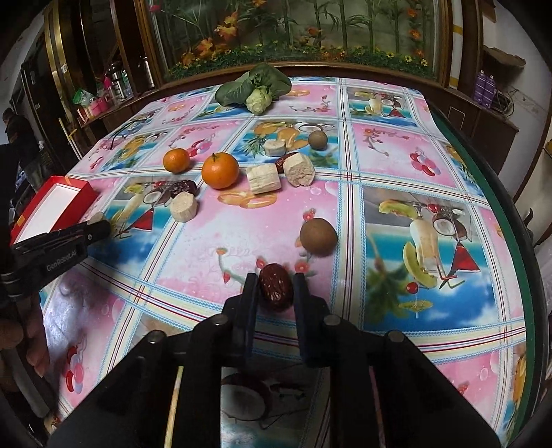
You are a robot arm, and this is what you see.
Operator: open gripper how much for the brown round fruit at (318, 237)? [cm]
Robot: Approximately 2.5 centimeters
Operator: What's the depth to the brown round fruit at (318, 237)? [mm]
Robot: Approximately 129 millimeters
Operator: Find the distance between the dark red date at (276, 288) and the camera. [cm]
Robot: Approximately 11.2 centimeters
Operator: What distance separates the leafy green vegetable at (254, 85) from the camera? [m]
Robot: Approximately 0.297 meters
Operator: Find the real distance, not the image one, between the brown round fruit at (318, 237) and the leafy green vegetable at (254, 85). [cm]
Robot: Approximately 30.1 centimeters
